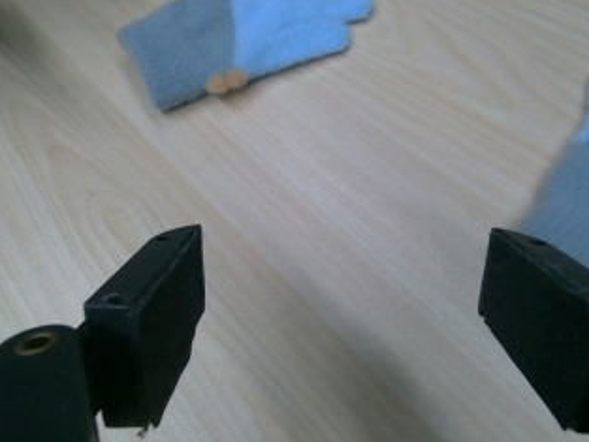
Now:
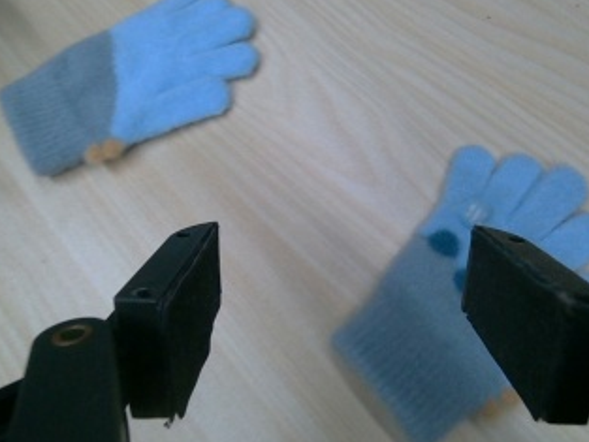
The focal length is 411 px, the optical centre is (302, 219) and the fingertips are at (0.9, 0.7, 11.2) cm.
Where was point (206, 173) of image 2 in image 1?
[331, 104]
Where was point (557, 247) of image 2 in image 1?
out of view
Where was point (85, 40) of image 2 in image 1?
out of view
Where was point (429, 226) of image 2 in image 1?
[587, 134]
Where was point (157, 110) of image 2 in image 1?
[278, 45]
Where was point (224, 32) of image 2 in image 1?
out of view
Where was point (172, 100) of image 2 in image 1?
[292, 37]
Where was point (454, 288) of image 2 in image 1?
out of view
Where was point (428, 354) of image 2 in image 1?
out of view
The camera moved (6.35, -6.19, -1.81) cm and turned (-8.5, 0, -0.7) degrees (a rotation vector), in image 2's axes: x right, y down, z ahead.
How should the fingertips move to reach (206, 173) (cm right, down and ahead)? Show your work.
Same point in image 1: (331, 104)
Lens distortion: small
Corrected for the turn = (331, 104) rotated by (8.5, 0, 0.7) degrees = (334, 35)
Shift in y = 35 - 173 = -138 px
Pixels from centre = 35 - 219 = -184 px
Depth = (focal length × move down - pixels from centre × move ahead) / shift = (411 × (-6.19) - (-184) × (-1.81)) / (-138) = (-2544.09 - 333.04) / (-138) = -2877.13 / (-138) = 20.8 cm
Right of the camera = (x - centre x) × depth / focal length = (206 - 302) × 20.8 / 411 = -4.9 cm
Down from the camera = (y - centre y) × depth / focal length = (173 - 219) × 20.8 / 411 = -2.3 cm
Offset = (right, down, depth) - fingertips = (-4.9, -2.3, 20.8) - (0.9, 0.7, 11.2) = (-5.8, -3.0, 9.6) cm
Between the fingers? no
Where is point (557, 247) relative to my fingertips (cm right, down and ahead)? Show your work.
Same point in image 1: out of view, so can't triangulate
Depth by eye ≈ 17.6 cm
Right of the camera ≈ 11.1 cm
Down from the camera ≈ 1.2 cm
Offset = (right, down, depth) - fingertips = (11.1, 1.2, 17.6) - (0.9, 0.7, 11.2) = (10.2, 0.5, 6.4) cm
Between the fingers? no
